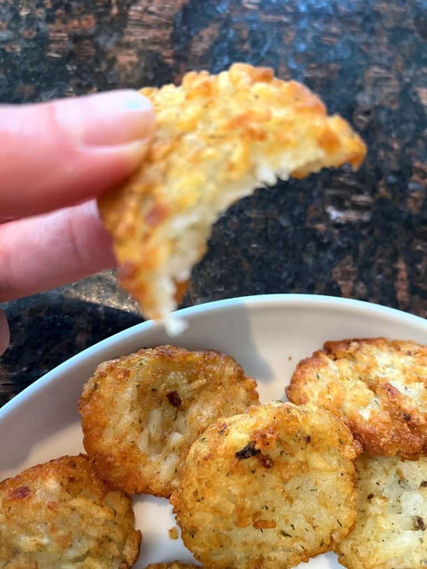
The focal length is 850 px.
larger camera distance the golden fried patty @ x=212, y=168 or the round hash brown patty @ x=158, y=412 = round hash brown patty
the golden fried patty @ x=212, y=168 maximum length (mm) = 51
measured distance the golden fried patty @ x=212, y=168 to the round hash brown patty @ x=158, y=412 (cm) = 9.7
